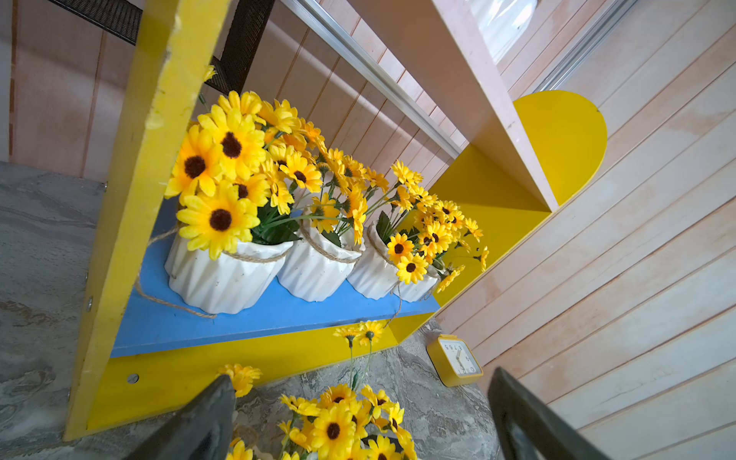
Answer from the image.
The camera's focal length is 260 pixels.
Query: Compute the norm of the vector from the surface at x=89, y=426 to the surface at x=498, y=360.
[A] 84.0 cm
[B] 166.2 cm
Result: A
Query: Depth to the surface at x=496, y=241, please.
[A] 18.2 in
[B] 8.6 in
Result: A
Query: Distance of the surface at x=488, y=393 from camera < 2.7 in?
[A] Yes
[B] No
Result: B
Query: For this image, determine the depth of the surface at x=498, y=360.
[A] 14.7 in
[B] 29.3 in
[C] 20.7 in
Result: B
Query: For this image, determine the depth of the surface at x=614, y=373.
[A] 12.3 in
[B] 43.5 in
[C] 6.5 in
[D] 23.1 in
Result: D
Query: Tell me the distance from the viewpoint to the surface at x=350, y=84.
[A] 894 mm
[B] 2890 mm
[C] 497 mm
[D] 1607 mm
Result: C
